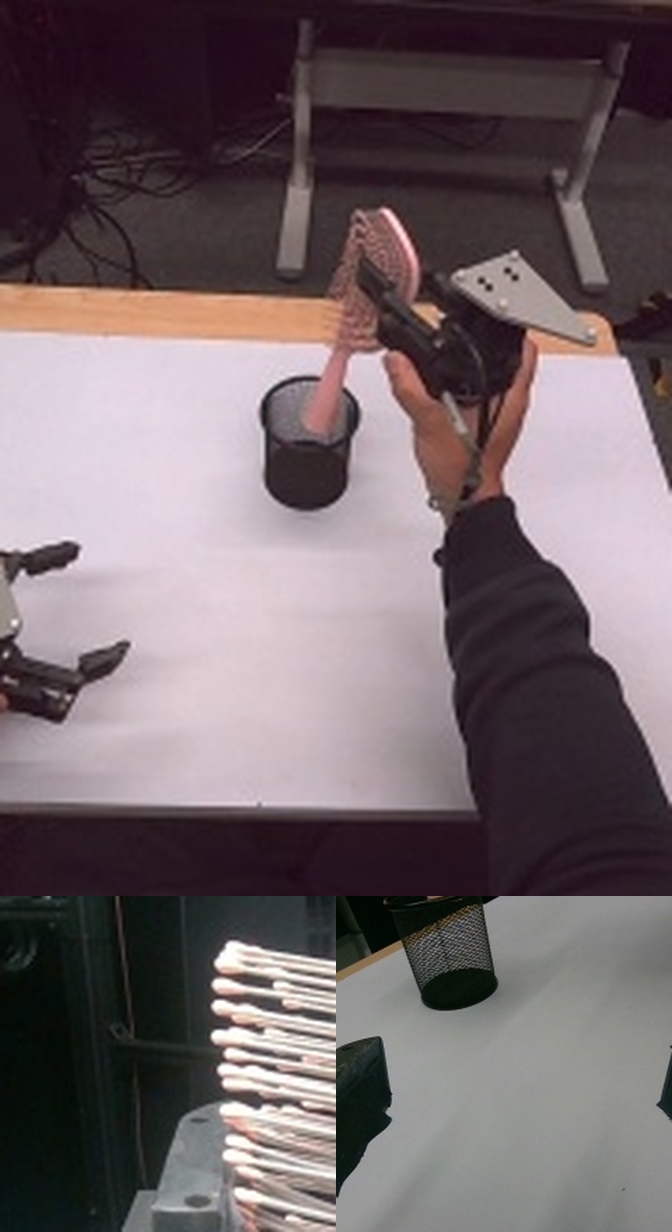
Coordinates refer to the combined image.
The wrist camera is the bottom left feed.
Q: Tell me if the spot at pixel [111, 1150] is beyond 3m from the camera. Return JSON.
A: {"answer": false}
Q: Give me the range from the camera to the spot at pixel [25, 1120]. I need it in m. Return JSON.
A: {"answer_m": 1.42}
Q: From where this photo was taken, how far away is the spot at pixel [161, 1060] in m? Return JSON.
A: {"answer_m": 1.34}
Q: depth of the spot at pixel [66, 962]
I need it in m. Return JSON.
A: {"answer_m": 1.41}
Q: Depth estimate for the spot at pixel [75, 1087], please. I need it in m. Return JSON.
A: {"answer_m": 1.49}
